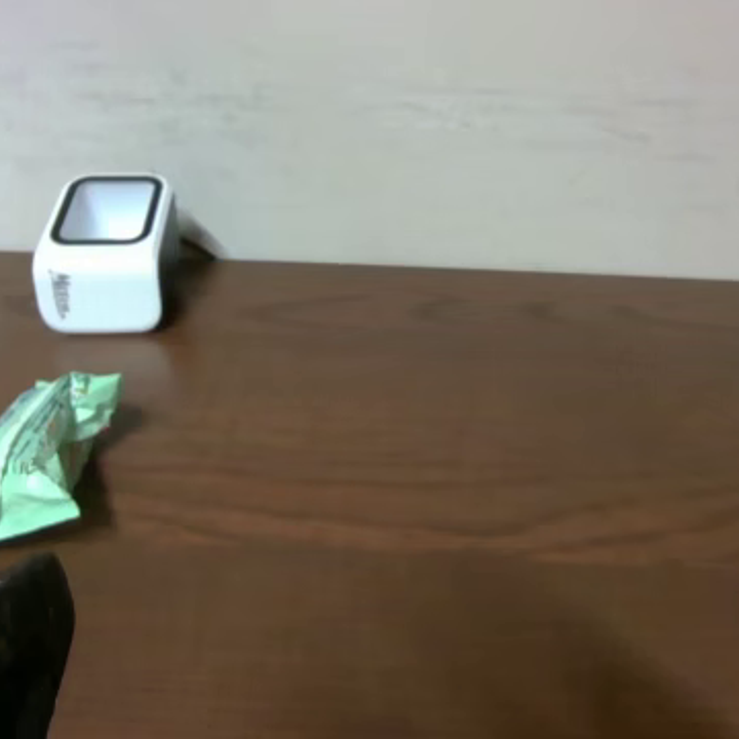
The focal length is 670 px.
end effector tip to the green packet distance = 10.6 inches
